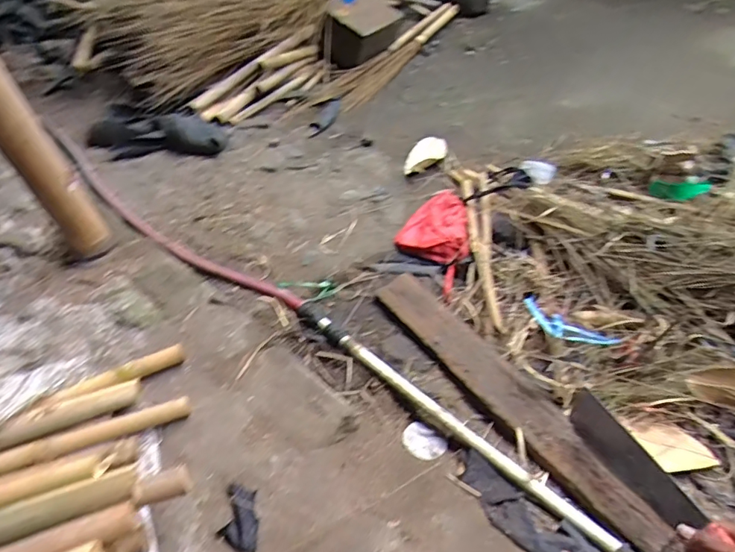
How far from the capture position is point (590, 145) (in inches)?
51.26

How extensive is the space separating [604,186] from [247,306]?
93.4 centimetres

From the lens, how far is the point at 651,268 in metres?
0.851

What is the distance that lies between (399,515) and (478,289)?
0.440 metres

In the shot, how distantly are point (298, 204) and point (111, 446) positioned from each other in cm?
72.4

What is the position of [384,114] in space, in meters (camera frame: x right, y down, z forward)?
(0.055, -0.532, 1.592)

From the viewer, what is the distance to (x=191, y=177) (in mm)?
1307

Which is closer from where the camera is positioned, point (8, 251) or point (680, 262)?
point (680, 262)

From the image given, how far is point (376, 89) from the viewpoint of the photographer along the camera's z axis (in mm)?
1597

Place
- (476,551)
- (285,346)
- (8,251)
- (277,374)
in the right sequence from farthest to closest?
(8,251), (285,346), (277,374), (476,551)

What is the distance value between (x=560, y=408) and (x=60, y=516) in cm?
68.5

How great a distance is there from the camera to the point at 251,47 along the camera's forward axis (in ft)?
4.820

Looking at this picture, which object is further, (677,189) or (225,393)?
(677,189)

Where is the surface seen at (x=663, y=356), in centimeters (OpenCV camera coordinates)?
(48.6, 13.3, 79.5)

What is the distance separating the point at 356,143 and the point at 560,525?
1.093 m

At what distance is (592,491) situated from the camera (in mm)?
673

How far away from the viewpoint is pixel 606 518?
0.652m

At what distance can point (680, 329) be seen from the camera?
787 mm

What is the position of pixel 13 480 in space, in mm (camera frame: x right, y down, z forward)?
(-442, 255, 602)

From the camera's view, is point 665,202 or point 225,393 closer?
point 225,393

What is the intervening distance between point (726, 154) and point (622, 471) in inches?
41.61

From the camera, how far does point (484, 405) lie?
790mm

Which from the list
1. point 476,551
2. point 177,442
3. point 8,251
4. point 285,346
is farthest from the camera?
point 8,251
